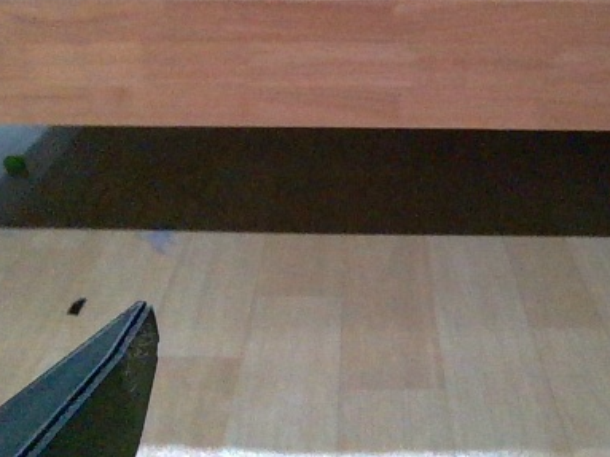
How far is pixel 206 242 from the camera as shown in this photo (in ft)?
3.499

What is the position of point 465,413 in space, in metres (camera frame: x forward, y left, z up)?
(0.778, -0.198, -0.226)

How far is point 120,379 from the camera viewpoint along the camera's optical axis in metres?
0.091

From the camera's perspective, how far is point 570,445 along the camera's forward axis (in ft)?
2.374

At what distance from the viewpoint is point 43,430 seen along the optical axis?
0.252 feet

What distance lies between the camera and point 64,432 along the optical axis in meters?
0.079

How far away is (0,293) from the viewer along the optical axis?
3.271 ft

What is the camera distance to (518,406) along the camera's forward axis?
0.780 metres

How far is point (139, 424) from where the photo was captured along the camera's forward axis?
3.92 inches

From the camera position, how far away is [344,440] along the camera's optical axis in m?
0.761

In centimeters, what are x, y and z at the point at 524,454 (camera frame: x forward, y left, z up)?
(72.1, -25.2, -25.8)
